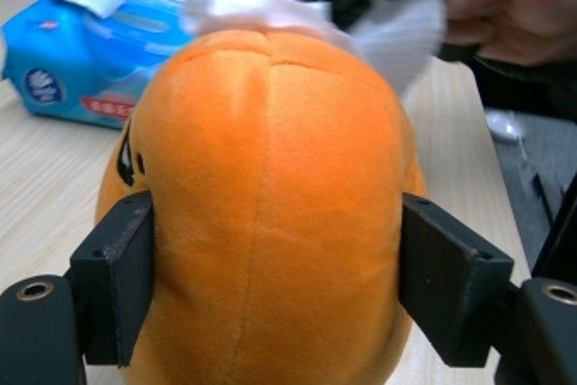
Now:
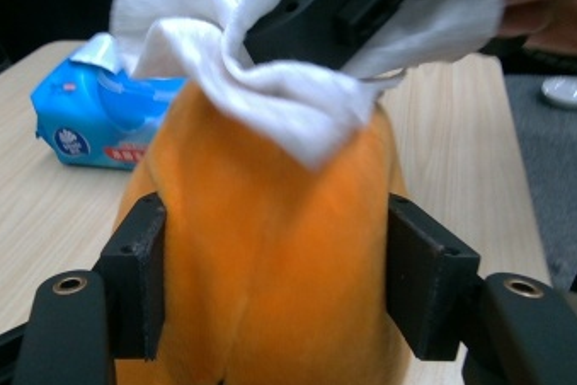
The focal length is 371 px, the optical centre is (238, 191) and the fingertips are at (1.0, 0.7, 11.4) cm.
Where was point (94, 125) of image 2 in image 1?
[75, 68]
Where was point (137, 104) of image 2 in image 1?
[126, 52]
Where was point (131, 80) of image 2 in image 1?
[121, 28]
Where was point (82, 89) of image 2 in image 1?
[64, 29]
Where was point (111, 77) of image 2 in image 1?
[98, 21]
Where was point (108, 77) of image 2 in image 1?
[94, 20]
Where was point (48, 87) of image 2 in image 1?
[23, 23]
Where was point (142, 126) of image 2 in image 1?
[130, 75]
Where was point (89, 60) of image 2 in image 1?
out of view
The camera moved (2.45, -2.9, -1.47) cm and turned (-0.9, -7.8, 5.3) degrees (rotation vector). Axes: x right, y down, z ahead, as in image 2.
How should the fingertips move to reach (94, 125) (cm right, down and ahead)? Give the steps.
In image 1: (75, 68)
Lens distortion: small
With the camera's turn undone = (75, 68) rotated by (0.9, 7.8, -5.3) degrees = (121, 80)
Parallax in y = 80 − 125 = -45 px
Pixels from centre = 80 − 191 = -111 px
Depth = (focal length × move down − pixels from centre × move ahead) ÷ parallax = (371 × (-2.9) − (-111) × (-1.47)) ÷ (-45) = (-1075.9 − 163.17) ÷ (-45) = -1239.07 ÷ (-45) = 27.5 cm
Right of the camera = (x − centre x) × depth ÷ focal length = (94 − 238) × 27.5 ÷ 371 = -10.7 cm
Down from the camera = (y − centre y) × depth ÷ focal length = (125 − 191) × 27.5 ÷ 371 = -4.9 cm
From the fingertips = (right, down, depth) − fingertips = (-10.7, -4.9, 27.5) − (1.0, 0.7, 11.4) = (-11.7, -5.6, 16.1) cm
Between the fingers? no
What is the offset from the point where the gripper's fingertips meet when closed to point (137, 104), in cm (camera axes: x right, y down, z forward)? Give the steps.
In image 1: (126, 52)
Lens distortion: small
With the camera's turn undone = (126, 52) rotated by (0.9, 7.8, -5.3) degrees = (167, 58)
Parallax in y = 58 − 104 = -46 px
Pixels from centre = 58 − 191 = -133 px
Depth = (focal length × move down − pixels from centre × move ahead) ÷ parallax = (371 × (-2.9) − (-133) × (-1.47)) ÷ (-46) = (-1075.9 − 195.51) ÷ (-46) = -1271.41 ÷ (-46) = 27.6 cm
Right of the camera = (x − centre x) × depth ÷ focal length = (137 − 238) × 27.6 ÷ 371 = -7.5 cm
Down from the camera = (y − centre y) × depth ÷ focal length = (104 − 191) × 27.6 ÷ 371 = -6.5 cm
From the fingertips = (right, down, depth) − fingertips = (-7.5, -6.5, 27.6) − (1.0, 0.7, 11.4) = (-8.5, -7.2, 16.2) cm
Between the fingers? no
